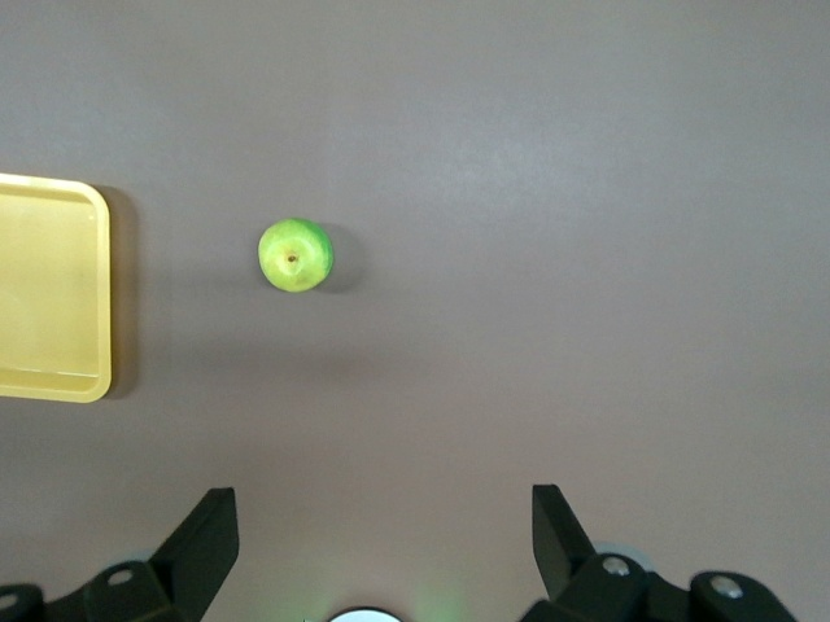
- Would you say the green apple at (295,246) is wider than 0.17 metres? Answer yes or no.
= No
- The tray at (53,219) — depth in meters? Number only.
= 0.590
